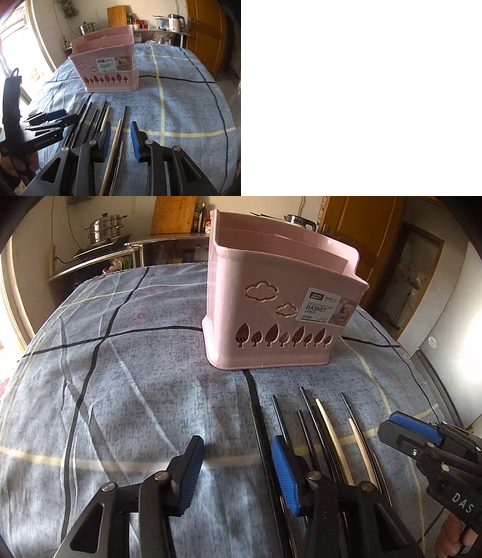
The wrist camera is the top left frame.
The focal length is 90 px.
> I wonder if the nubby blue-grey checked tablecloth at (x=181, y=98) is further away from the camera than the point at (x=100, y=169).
Yes.
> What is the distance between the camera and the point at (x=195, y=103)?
6.0in.
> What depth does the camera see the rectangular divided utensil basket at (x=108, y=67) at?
7.1in.
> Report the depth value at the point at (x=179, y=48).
13.7in.
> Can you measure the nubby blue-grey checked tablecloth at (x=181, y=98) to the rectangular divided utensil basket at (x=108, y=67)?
6.6in.
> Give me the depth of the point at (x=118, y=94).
8.4in.
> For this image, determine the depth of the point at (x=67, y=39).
44.9in.
